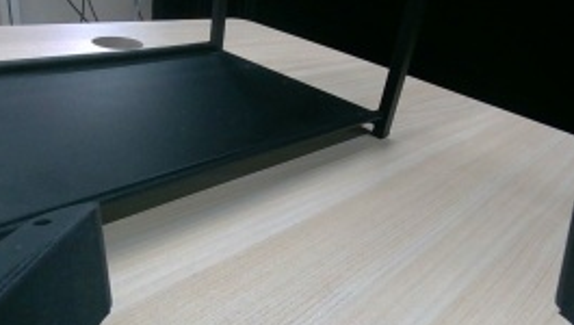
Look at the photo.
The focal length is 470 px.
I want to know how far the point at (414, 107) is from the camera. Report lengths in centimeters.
43.6
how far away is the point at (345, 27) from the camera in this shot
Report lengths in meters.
1.270
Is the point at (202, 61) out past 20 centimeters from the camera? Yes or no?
yes
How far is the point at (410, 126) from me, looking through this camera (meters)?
0.393
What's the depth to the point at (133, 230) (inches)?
8.5
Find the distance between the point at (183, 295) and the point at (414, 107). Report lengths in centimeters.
31.6
